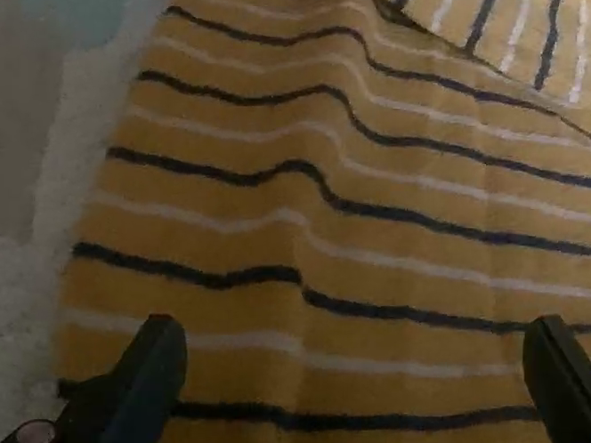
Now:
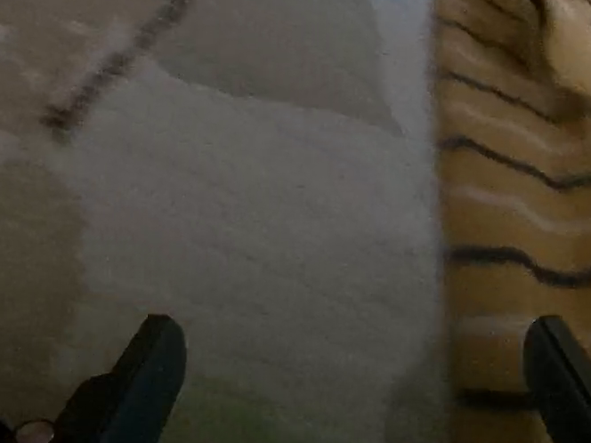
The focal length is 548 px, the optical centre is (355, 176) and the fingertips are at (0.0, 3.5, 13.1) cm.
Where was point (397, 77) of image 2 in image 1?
[57, 161]
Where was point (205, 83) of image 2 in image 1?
out of view
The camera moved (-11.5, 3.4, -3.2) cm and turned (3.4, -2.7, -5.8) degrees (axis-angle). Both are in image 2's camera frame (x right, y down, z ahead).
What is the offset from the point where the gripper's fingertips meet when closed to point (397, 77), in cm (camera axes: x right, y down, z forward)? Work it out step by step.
In image 1: (57, 161)
Lens distortion: too large to triangulate
Depth by eye: about 21.5 cm
Right of the camera = (x - centre x) * depth / focal length = (397 - 355) * 21.5 / 548 = 1.6 cm
Down from the camera = (y - centre y) * depth / focal length = (77 - 176) * 21.5 / 548 = -3.9 cm
Offset = (right, down, depth) - fingertips = (1.6, -3.9, 21.5) - (0.0, 3.5, 13.1) = (1.6, -7.4, 8.4) cm
Between the fingers? no
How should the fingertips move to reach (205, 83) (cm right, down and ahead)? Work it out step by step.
In image 1: out of view, so can't triangulate
Depth by eye: about 17.7 cm
Right of the camera: about -5.0 cm
Down from the camera: about -3.1 cm
Offset = (right, down, depth) - fingertips = (-5.0, -3.1, 17.7) - (0.0, 3.5, 13.1) = (-5.0, -6.6, 4.6) cm
Between the fingers? no
